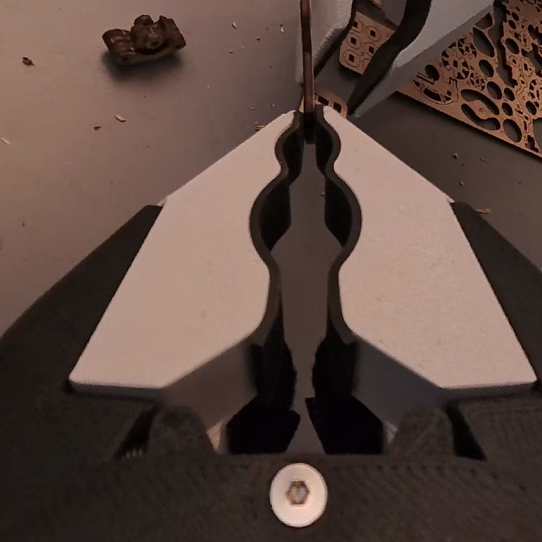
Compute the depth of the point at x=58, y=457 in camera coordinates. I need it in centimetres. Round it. 7 cm
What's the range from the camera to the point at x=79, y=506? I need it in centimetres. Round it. 6 cm
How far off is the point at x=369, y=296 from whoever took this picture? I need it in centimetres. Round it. 8 cm
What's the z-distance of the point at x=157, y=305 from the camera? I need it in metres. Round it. 0.08 m
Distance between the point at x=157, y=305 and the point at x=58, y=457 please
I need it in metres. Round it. 0.02 m
